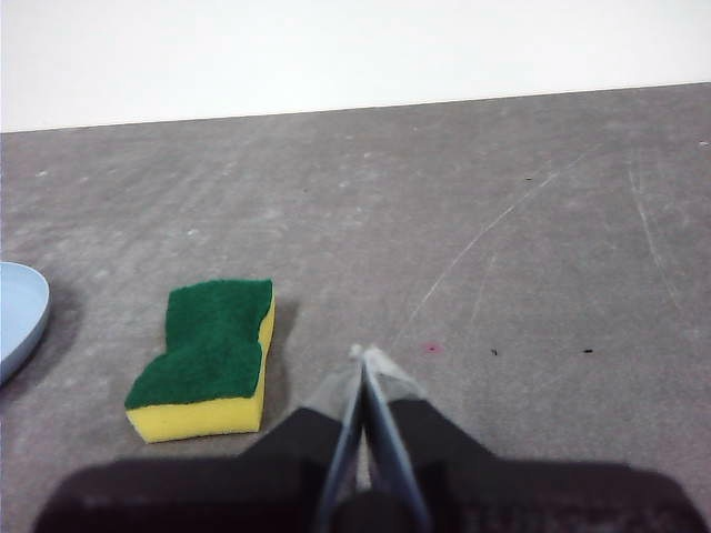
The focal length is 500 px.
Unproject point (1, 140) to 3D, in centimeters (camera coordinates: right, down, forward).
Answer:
(-58.0, -20.0, 80.2)

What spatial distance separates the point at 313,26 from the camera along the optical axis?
699mm

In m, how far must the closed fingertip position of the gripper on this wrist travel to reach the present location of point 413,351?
0.180

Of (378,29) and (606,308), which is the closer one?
(606,308)

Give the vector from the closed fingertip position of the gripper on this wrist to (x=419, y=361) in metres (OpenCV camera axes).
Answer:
(0.033, 0.032, 0.168)

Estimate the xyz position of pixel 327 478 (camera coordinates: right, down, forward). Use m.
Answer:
(-0.006, 0.033, 0.077)

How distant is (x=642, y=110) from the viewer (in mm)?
616

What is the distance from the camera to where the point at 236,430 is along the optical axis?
26.6 cm

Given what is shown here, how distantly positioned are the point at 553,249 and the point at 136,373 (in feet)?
1.010

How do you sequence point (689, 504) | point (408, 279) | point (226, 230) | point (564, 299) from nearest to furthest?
point (689, 504) < point (564, 299) < point (408, 279) < point (226, 230)

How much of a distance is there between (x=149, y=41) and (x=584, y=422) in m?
0.760

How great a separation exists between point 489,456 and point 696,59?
2.550ft

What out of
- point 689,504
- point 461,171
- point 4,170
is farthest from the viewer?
point 4,170

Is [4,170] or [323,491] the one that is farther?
[4,170]

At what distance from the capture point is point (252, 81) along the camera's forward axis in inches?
29.51

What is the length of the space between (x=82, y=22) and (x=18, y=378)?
0.618 m

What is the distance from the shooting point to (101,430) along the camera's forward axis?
0.921ft

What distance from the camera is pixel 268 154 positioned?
626 mm

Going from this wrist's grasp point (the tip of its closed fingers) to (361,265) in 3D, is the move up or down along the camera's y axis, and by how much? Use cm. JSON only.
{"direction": "up", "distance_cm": 2.5}

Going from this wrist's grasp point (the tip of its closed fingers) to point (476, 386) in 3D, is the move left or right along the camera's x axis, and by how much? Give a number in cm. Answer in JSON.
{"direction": "right", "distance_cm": 6.3}

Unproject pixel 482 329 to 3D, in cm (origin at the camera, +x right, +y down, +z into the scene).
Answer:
(7.5, 4.1, 31.9)

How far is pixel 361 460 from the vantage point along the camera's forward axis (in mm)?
242

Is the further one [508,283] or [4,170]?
[4,170]

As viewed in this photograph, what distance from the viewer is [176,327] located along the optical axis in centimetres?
30.5

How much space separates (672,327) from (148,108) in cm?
77.1

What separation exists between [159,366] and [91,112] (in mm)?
692

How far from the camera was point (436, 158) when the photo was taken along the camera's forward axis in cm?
56.0
